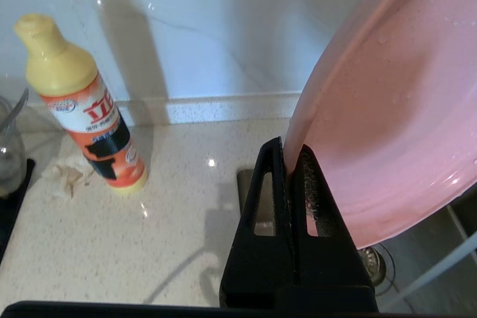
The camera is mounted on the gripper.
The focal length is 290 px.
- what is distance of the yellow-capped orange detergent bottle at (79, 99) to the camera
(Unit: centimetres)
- 27.8 centimetres
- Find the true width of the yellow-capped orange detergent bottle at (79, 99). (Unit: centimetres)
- 6.0 centimetres
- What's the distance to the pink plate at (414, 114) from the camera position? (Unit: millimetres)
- 176 millimetres
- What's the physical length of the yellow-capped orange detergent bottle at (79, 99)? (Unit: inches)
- 8.8 inches
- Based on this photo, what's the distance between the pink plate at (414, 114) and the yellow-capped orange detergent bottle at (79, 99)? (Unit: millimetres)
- 289 millimetres
